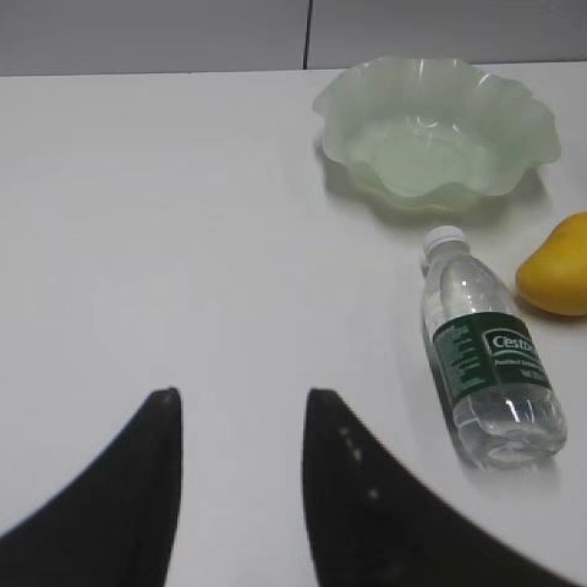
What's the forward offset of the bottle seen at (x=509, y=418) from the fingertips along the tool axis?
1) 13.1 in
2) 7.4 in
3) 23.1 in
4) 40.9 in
2

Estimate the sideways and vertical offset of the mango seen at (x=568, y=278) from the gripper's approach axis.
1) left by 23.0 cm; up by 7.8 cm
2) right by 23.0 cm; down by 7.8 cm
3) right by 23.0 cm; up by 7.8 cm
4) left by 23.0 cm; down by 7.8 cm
2

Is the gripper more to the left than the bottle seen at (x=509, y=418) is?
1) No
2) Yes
2

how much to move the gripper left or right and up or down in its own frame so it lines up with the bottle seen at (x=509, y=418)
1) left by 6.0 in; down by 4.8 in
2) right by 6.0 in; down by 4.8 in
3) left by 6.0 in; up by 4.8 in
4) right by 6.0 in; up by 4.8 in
2

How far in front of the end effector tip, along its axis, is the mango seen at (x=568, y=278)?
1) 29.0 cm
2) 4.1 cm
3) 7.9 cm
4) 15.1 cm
1

